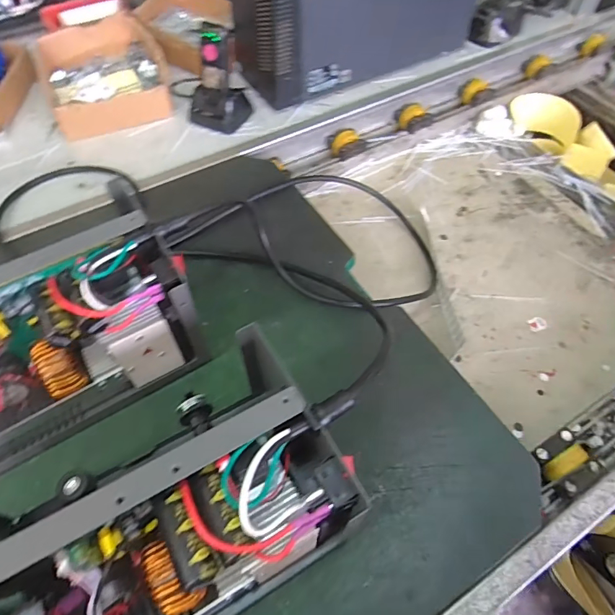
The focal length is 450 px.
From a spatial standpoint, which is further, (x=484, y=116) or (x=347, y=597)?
(x=484, y=116)

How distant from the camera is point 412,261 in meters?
0.67

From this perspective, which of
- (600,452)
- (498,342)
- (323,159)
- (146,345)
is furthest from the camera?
(323,159)

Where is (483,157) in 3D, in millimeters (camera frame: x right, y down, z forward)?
(322, -274, 814)

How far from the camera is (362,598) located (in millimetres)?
363

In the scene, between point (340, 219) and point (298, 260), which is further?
point (340, 219)

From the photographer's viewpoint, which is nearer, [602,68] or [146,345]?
[146,345]

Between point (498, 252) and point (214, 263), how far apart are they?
0.44m

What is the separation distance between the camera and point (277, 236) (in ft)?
1.94

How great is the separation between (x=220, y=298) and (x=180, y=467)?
0.899 ft

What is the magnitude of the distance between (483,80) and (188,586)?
0.95 meters

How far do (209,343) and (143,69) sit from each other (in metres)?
0.56

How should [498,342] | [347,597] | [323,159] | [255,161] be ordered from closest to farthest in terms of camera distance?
1. [347,597]
2. [498,342]
3. [255,161]
4. [323,159]

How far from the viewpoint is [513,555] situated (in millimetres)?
384

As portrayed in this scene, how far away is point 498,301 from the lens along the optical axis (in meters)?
0.64

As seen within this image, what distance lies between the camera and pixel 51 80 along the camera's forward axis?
76.6 cm

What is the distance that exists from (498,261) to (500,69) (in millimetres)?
454

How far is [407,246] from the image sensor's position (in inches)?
26.96

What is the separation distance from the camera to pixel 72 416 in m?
0.44

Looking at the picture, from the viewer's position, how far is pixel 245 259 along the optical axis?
1.875ft

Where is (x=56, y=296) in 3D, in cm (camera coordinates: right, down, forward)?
(-20.7, -0.9, 36.8)

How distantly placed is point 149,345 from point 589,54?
3.590 feet

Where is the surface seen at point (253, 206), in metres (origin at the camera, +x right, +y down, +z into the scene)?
(-0.073, -0.137, 0.605)
